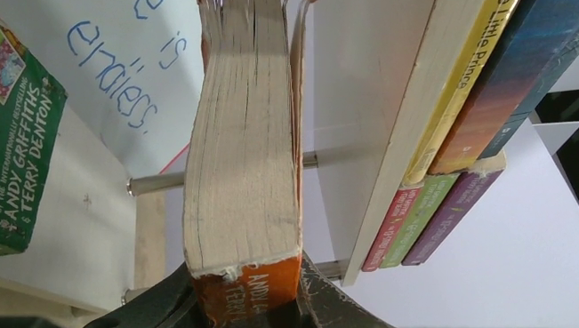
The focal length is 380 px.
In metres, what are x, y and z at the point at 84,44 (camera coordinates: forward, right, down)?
(0.397, -0.215, -0.126)

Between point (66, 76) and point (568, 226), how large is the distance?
37.98 inches

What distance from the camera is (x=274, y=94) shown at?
103mm

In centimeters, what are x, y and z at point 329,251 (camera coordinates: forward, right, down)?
(82.9, 8.6, 19.1)

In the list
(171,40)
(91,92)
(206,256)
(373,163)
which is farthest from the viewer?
(171,40)

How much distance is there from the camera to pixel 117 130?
499mm

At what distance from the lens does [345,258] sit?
1.269ft

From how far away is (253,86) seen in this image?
104 millimetres

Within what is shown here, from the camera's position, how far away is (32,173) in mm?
249

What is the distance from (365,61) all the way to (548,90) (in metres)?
0.08

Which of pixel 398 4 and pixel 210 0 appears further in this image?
pixel 398 4

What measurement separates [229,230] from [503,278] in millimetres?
864

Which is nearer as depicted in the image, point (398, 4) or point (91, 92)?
point (398, 4)

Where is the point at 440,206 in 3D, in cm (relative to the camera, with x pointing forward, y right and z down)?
(27.1, 10.6, 3.0)

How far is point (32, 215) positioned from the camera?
0.798 ft

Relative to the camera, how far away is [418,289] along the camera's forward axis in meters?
0.78

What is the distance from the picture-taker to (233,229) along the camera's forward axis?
80 mm

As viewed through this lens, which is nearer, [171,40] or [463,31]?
[463,31]

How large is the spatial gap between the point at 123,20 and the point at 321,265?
358mm

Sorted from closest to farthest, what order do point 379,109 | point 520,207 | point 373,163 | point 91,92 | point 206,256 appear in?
point 206,256 < point 379,109 < point 373,163 < point 91,92 < point 520,207

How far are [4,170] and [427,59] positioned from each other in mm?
242

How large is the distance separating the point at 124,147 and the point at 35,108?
0.897ft

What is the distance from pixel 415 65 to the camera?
136 millimetres
